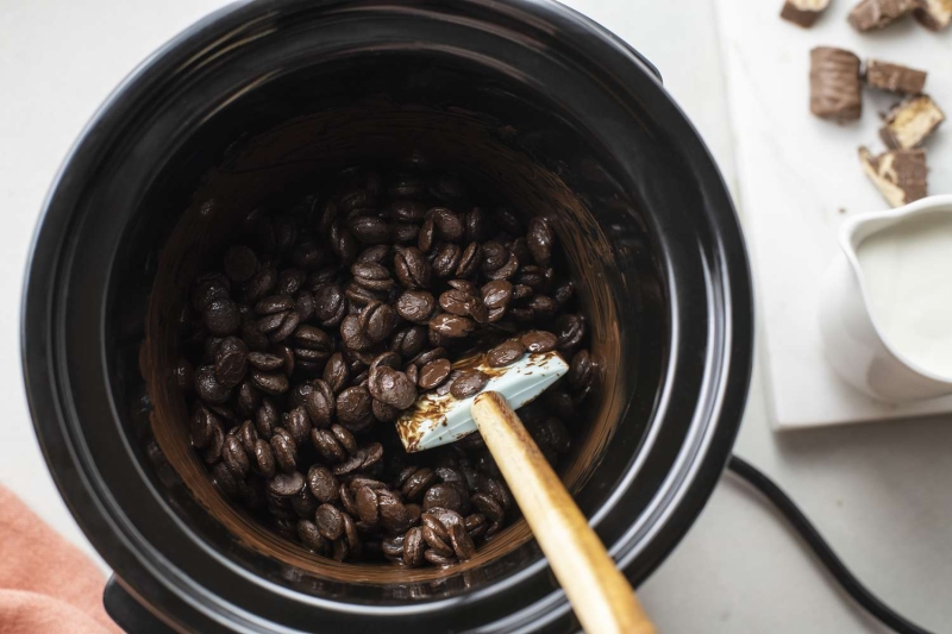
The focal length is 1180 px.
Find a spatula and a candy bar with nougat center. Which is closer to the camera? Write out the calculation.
Spatula: at (532, 484), depth ≈ 37.6 cm
Candy bar with nougat center: at (897, 174), depth ≈ 52.3 cm
Comparison: 37.6 < 52.3
Closer to the camera: spatula
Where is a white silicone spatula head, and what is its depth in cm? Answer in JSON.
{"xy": [456, 412], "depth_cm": 44.8}
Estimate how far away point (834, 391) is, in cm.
53.1
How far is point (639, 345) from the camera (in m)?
0.423
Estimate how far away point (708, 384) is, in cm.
39.2
